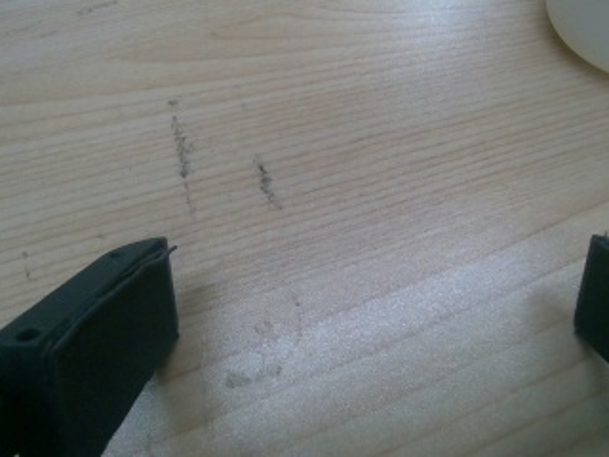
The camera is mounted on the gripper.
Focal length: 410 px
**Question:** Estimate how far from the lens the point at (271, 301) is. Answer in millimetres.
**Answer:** 101 millimetres

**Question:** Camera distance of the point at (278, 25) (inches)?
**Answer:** 5.7 inches

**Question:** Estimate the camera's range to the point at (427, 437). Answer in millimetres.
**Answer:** 86 millimetres

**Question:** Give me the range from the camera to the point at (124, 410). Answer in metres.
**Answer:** 0.072 metres

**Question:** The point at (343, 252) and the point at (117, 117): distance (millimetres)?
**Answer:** 82 millimetres

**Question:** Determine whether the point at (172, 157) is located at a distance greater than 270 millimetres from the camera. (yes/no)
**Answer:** no

